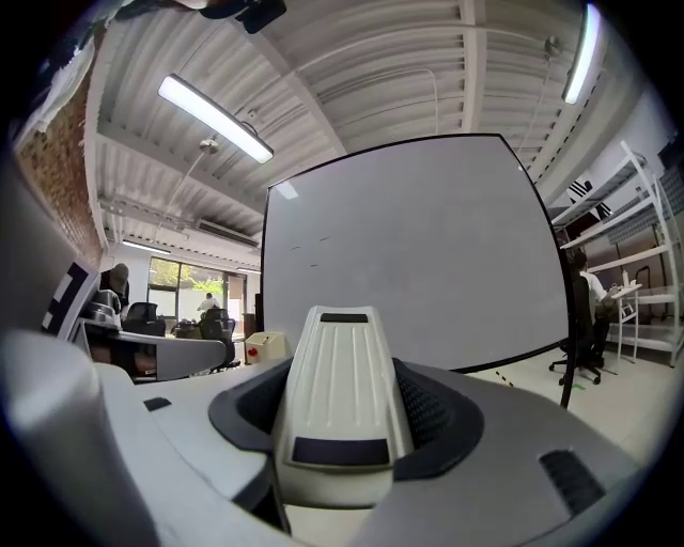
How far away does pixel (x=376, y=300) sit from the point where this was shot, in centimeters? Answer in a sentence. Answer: Pixel (x=376, y=300) has a depth from the camera of 48.5 centimetres.
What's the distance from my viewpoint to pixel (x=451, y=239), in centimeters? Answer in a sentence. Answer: From where the picture was taken, pixel (x=451, y=239) is about 43.3 centimetres away.
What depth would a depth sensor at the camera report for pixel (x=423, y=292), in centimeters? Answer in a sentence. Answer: Pixel (x=423, y=292) is at a depth of 44.2 centimetres.
